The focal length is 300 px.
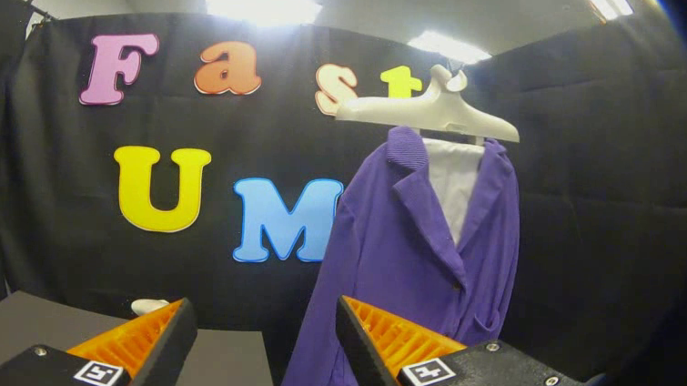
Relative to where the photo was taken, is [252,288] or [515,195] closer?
[515,195]

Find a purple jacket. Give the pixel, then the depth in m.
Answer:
(411, 265), 0.436 m

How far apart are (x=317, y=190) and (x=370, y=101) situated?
1.767ft

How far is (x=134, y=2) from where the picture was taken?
58.21 inches

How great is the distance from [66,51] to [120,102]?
1.223ft

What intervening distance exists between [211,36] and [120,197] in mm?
704

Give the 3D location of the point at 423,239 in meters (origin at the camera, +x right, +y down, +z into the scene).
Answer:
(0.123, 0.080, 0.435)

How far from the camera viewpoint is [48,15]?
537 millimetres

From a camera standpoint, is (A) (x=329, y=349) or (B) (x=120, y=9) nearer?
(A) (x=329, y=349)

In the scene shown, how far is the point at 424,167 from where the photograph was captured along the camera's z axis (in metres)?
0.424

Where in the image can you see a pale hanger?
(434, 110)

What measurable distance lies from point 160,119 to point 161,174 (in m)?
0.201

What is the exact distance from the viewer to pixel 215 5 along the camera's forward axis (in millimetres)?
1635

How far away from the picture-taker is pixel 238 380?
1.111 ft

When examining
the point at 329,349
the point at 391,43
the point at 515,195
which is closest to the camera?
the point at 329,349

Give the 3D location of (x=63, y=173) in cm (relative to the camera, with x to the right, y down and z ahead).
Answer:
(-84.9, -5.7, 61.6)

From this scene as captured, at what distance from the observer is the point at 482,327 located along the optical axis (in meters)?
0.467

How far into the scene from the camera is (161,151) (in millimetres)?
768

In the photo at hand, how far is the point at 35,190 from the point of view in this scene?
556 millimetres
